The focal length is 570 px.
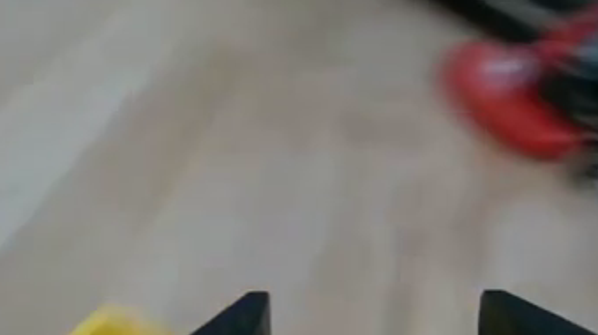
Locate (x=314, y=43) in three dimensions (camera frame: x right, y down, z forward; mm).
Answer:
(13, -99, 470)

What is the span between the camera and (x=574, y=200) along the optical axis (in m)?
0.473

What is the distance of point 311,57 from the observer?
0.452 metres

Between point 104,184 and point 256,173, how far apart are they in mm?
87

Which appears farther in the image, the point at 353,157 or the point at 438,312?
the point at 353,157

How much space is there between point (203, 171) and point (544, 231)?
26.2 centimetres

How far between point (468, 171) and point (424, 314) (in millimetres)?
154

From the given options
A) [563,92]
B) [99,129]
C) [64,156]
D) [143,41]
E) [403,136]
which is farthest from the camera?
[563,92]

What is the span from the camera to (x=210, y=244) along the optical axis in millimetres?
290

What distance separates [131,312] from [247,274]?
0.204 ft

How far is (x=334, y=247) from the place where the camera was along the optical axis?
0.323 metres

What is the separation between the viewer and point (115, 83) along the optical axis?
34.2cm

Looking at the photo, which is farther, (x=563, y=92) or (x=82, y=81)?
(x=563, y=92)

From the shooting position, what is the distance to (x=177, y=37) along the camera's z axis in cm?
39.8

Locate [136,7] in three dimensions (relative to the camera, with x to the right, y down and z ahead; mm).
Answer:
(-110, -108, 403)

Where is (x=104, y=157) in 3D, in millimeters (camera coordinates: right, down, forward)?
(-100, -5, 300)

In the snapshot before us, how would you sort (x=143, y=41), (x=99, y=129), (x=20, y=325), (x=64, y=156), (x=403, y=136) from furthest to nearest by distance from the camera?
(x=403, y=136), (x=143, y=41), (x=99, y=129), (x=64, y=156), (x=20, y=325)

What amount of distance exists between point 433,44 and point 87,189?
1.263ft

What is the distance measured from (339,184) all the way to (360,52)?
171mm

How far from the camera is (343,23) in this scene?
0.514 m

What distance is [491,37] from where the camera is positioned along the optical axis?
0.643m

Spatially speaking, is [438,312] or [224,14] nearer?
[438,312]

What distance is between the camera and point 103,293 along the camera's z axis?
0.248 metres
